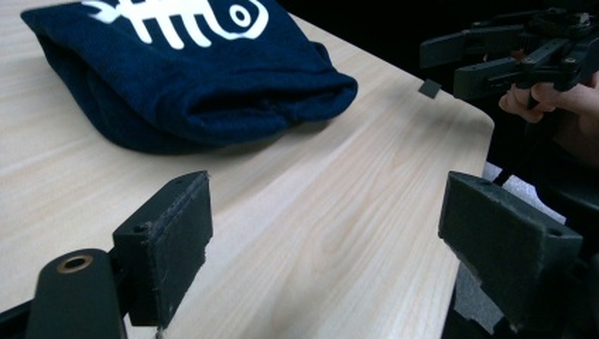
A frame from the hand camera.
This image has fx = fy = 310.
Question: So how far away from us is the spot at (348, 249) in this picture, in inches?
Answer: 7 inches

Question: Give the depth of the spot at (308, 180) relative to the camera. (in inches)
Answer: 8 inches

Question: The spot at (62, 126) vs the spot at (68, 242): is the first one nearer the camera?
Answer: no

